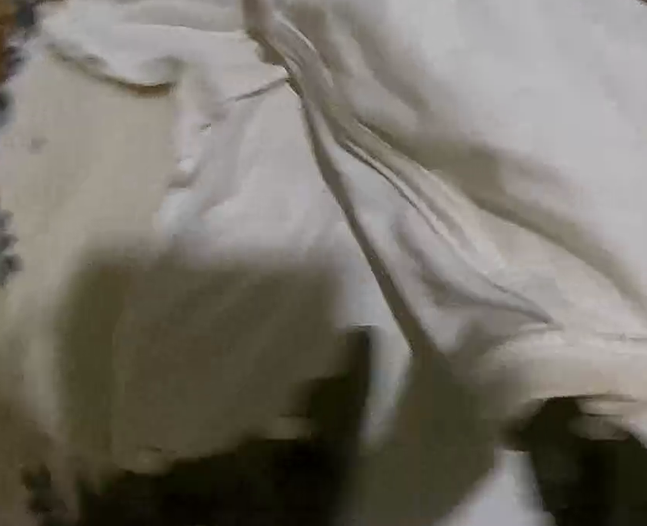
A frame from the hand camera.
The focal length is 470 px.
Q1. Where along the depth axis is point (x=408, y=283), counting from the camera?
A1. Approximately 5.3 inches.

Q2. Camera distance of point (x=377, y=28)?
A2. Approximately 5.3 inches.

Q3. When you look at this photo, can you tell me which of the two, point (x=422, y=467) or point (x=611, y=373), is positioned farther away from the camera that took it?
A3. Point (x=422, y=467).

